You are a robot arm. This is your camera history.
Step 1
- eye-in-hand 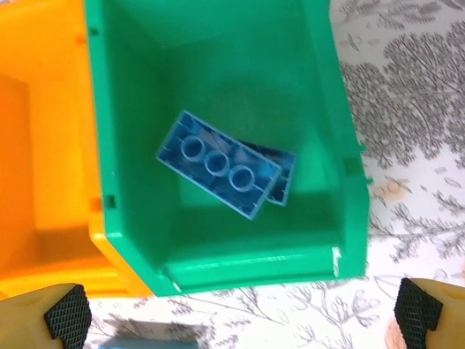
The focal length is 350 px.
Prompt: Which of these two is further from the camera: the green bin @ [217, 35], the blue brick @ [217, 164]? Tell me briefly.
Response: The green bin is further.

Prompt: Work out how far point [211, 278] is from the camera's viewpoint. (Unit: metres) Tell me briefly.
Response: 0.194 metres or so.

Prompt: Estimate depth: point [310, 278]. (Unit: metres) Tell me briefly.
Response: That's 0.186 metres.

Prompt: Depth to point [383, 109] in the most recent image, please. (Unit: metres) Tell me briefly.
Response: Close to 0.214 metres.

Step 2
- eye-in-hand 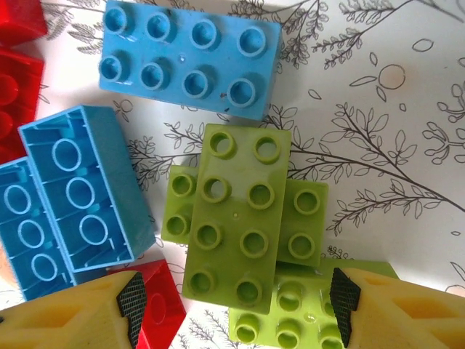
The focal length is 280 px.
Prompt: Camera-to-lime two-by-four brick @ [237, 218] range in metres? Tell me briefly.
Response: I'd say 0.098 metres.

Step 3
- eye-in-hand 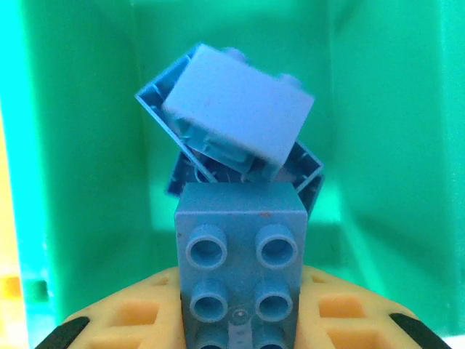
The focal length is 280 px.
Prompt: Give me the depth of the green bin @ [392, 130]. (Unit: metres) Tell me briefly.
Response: Approximately 0.096 metres.

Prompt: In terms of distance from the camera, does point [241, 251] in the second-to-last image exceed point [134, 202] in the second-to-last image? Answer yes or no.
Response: no

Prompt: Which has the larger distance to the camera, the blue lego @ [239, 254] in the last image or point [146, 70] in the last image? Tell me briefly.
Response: That would be point [146, 70] in the last image.

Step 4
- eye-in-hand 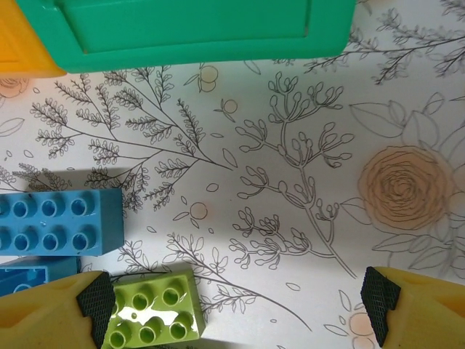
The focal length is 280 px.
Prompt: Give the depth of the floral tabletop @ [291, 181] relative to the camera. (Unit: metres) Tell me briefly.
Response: It's roughly 0.136 metres from the lens.

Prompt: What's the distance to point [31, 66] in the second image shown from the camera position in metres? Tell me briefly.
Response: Its depth is about 0.126 metres.

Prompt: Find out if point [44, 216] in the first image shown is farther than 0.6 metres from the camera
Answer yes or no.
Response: no

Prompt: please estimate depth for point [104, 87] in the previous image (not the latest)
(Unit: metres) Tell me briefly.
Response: About 0.106 metres.

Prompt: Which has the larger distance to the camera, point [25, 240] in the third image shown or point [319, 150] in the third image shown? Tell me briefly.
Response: Point [319, 150] in the third image shown, it's more distant.

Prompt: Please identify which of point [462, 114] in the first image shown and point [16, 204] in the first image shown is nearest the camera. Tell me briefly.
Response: Point [462, 114] in the first image shown, it seems.

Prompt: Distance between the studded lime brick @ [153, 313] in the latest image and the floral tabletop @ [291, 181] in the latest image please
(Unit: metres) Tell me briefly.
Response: Around 0.093 metres.

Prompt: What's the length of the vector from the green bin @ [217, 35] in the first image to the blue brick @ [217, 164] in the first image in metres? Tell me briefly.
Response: About 0.107 metres apart.

